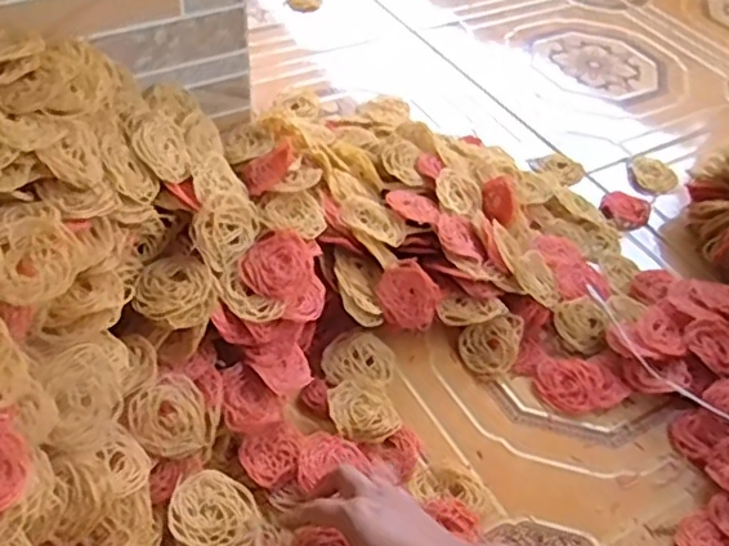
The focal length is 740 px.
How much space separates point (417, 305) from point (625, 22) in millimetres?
794

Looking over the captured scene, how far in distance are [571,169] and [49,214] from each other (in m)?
0.637

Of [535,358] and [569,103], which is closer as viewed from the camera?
[535,358]

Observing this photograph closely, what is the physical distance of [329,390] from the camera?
2.126 ft

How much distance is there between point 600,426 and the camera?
658 mm

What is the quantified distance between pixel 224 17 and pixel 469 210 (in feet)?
0.986

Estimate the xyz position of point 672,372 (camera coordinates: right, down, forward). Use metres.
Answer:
(0.284, 0.092, 0.678)

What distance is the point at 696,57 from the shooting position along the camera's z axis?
1.165 metres

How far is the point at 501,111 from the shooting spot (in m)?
1.015

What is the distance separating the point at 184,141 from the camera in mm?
640

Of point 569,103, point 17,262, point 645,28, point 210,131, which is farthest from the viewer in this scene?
point 645,28

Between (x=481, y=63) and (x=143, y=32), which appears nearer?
(x=143, y=32)

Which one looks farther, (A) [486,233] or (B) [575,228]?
(B) [575,228]

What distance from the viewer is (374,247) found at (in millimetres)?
691

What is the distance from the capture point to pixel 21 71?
0.528 metres

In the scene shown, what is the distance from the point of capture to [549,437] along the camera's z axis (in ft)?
2.125

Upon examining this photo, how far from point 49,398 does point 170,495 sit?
12.8cm

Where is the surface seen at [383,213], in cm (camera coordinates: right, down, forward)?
(1.8, -5.8, 71.3)

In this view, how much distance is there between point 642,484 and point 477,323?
0.656 ft

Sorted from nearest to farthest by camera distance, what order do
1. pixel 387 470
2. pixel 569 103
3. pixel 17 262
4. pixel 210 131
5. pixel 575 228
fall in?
pixel 17 262 → pixel 387 470 → pixel 210 131 → pixel 575 228 → pixel 569 103

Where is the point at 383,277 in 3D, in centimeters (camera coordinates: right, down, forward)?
(1.7, 0.4, 69.0)

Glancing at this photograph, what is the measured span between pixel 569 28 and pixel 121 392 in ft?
3.179

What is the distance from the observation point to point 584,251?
2.610 feet
